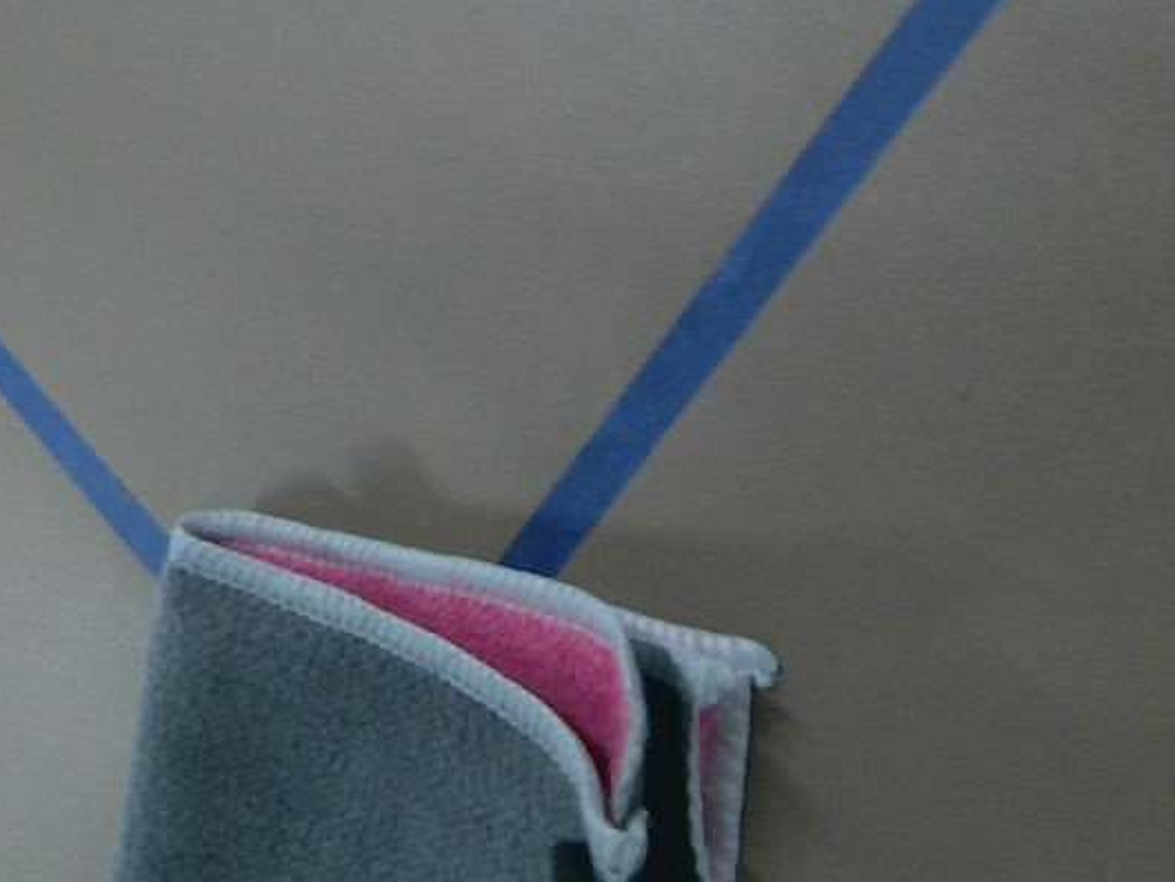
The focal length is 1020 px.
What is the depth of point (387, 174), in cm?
19.4
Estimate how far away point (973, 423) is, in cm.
14.8
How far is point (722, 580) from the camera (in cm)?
16.5
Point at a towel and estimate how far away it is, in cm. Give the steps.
Pixel: (372, 709)
Edge pixels: (145, 690), (741, 787)
Size in the image = √((741 - 145)² + (787 - 690)²) = 604 px
True size ≈ 10.9 cm
Depth = focal length · true size / size in the image = 1020 · 10.9 / 604 = 18.4 cm
